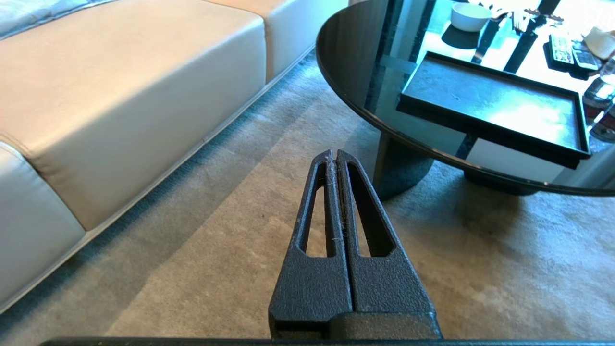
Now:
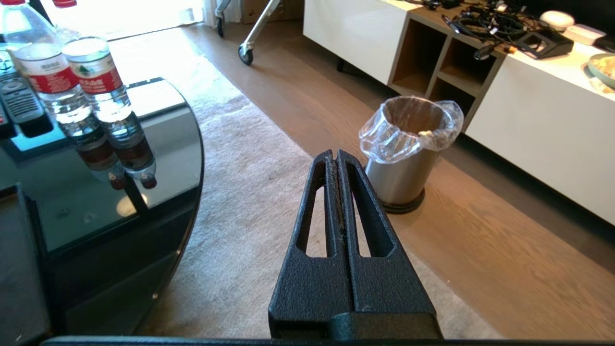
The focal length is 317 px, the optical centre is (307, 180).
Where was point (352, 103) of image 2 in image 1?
hidden
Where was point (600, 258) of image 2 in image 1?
out of view
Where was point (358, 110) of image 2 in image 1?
hidden
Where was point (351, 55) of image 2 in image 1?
hidden
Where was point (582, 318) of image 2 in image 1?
out of view
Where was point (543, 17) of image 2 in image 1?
out of view
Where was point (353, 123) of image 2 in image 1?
hidden
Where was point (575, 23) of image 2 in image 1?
out of view
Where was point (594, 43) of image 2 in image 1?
out of view
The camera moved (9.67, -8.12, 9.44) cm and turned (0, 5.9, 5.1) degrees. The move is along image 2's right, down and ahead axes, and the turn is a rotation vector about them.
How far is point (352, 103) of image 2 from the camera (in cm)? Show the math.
Same point in image 1: hidden, so can't triangulate
Depth ≈ 144.3 cm
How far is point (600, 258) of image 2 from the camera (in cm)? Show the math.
Same point in image 1: out of view, so can't triangulate
Depth ≈ 94.9 cm
